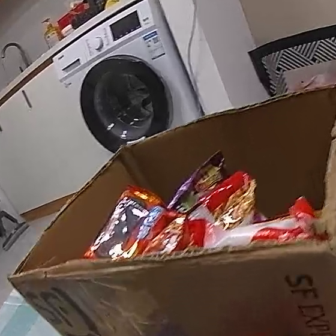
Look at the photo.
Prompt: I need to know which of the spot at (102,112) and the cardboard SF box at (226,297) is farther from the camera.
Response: spot at (102,112)

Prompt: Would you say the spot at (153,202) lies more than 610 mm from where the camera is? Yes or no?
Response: no

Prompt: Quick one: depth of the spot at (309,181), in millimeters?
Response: 275

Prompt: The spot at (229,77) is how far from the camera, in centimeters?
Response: 167.6

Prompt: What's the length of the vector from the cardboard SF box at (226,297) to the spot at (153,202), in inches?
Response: 4.8

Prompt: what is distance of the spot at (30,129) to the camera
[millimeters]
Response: 2354

